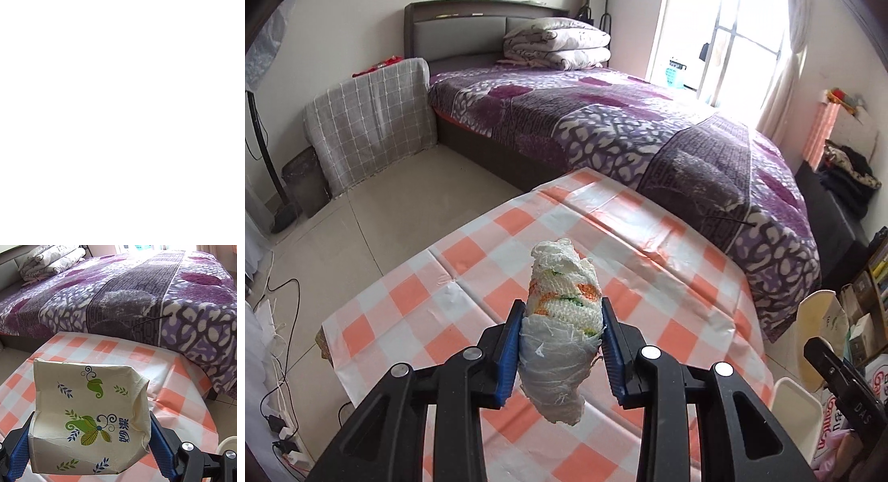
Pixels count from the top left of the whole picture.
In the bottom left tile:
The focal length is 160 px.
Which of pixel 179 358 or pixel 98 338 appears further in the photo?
pixel 98 338

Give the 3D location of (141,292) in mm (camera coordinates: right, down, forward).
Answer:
(81, -236, 512)

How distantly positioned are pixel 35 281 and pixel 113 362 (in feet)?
5.445

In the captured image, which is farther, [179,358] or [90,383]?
[179,358]

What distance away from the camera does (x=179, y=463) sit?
65mm

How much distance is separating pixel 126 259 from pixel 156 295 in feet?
2.969

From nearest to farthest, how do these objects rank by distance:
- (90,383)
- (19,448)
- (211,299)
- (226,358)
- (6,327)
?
(19,448)
(90,383)
(226,358)
(211,299)
(6,327)

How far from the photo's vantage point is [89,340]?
51.6 cm

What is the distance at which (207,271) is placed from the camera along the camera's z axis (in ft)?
2.062

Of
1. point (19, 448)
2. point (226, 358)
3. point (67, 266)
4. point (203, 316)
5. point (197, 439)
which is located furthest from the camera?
point (67, 266)

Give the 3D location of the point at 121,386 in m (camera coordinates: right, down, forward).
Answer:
(0.002, 0.014, 0.100)

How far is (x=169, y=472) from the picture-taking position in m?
0.063

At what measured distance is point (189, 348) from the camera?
417 millimetres

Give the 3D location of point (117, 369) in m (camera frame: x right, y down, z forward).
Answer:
(-0.001, 0.004, 0.103)

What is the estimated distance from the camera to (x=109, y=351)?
45.9 centimetres

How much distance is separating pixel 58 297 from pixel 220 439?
896 mm

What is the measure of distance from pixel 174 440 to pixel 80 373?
6.9 centimetres

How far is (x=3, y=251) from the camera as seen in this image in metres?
1.249

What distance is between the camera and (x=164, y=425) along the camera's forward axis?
0.277 metres

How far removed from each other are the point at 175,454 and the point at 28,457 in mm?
83

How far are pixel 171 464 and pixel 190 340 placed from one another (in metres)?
0.401

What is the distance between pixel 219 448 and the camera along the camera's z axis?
0.220 m

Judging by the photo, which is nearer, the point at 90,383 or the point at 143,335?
the point at 90,383
